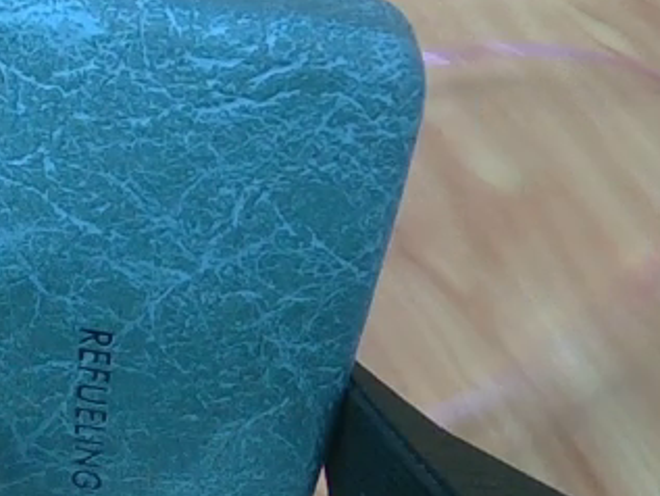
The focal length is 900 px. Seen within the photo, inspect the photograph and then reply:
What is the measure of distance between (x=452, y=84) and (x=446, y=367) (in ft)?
0.37

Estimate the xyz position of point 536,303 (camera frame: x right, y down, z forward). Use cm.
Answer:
(7.6, 2.1, 36.6)

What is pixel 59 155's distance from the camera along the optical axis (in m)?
0.10

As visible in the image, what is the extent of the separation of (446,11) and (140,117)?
0.971ft

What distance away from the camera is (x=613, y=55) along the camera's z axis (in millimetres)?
372

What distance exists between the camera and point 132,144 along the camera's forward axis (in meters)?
0.10

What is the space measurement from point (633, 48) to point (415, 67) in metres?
0.29

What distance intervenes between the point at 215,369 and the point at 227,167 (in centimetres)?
3.0

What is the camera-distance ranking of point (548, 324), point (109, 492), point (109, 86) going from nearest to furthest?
point (109, 86), point (109, 492), point (548, 324)

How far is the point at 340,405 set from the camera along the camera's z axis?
0.13 m

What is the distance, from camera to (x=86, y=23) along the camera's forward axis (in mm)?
99

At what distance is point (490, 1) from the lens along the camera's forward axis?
0.38 metres

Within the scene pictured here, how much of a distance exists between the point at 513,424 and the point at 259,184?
27.6cm

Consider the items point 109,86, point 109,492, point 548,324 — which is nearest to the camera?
point 109,86

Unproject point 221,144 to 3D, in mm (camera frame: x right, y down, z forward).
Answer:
(-13, -12, 106)

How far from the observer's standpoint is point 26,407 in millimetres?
122

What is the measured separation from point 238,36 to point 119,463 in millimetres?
65

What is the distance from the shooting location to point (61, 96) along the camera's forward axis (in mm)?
102

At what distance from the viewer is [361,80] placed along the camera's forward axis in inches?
4.11

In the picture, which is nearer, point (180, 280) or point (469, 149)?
point (180, 280)

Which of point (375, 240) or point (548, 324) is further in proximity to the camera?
point (548, 324)

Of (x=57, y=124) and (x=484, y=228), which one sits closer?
(x=57, y=124)

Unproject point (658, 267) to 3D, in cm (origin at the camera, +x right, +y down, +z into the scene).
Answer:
(11.9, 0.8, 36.3)
